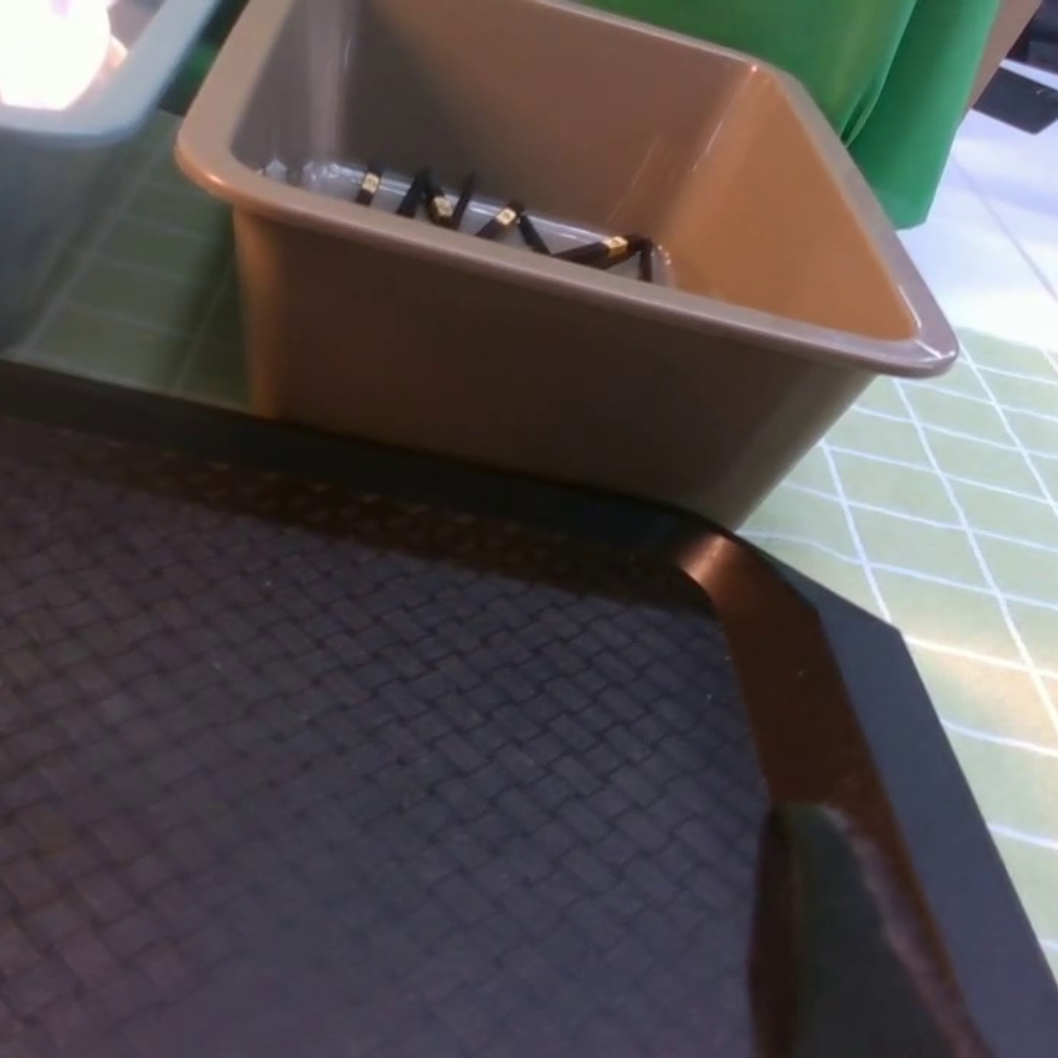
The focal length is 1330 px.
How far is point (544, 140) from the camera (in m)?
0.60
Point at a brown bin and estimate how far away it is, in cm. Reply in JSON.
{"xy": [475, 350], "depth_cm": 38.3}
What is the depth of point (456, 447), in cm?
41.5
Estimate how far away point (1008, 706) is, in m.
0.41
